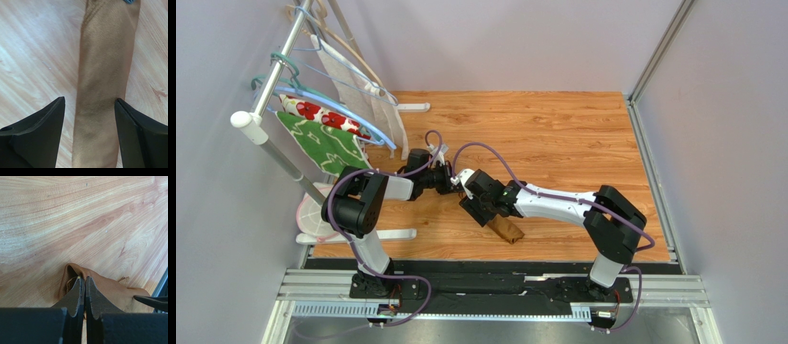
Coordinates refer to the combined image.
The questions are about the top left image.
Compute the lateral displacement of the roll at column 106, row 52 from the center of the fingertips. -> The side-to-side move that centers the gripper on the roll at column 106, row 52 is 1.8 centimetres to the right.
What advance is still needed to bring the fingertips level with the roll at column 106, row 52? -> Only counting the approach direction, the roll at column 106, row 52 is forward of the fingertip plane by 3.9 centimetres.
